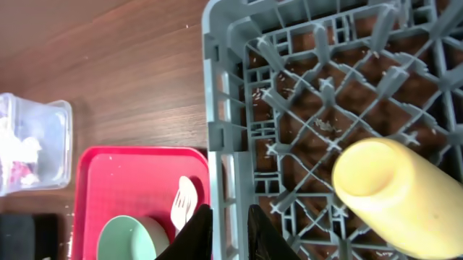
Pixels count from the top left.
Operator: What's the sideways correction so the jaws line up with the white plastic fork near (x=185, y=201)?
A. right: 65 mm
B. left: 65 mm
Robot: B
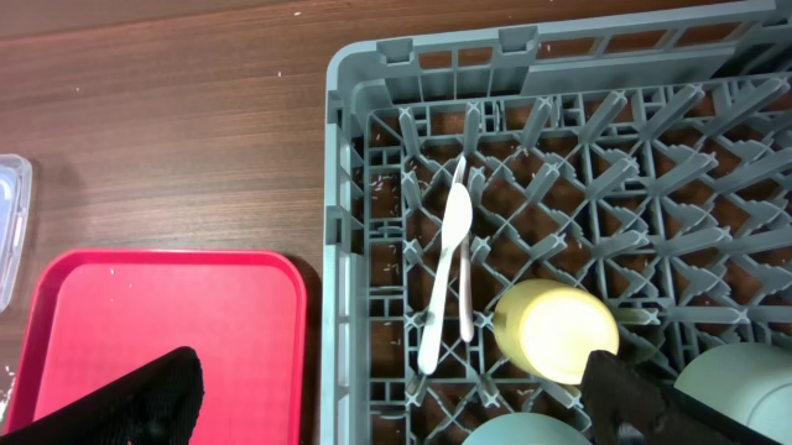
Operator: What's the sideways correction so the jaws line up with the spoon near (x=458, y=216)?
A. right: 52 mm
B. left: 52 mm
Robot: A
